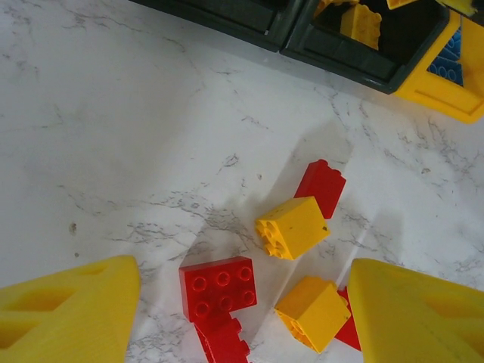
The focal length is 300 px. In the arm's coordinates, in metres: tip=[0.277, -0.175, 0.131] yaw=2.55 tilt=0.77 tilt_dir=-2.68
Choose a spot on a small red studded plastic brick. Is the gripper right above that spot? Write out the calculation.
Small red studded plastic brick: at (217, 287)
Where the gripper would land: (168, 244)
Gap right in the picture ≈ 0.028 m
Gap up in the picture ≈ -0.027 m
Picture right, in the arm's axes = (cos(yaw), sin(yaw)) = (cos(2.55), sin(2.55)) = (-0.830, 0.558)
Picture up, in the arm's axes = (-sin(yaw), cos(yaw)) = (-0.558, -0.830)
Move = gap right × picture right + gap up × picture up = 0.028 × (-0.830, 0.558) + (-0.027) × (-0.558, -0.830) = (-0.008, 0.038) m
New position = tip + move = (0.277, -0.175) + (-0.008, 0.038) = (0.269, -0.137) m
Distance to move = √((-0.008)² + 0.038²) = 0.039 m
Lined up (within 0.02 m)? 0.039 ≥ 0.02, so no
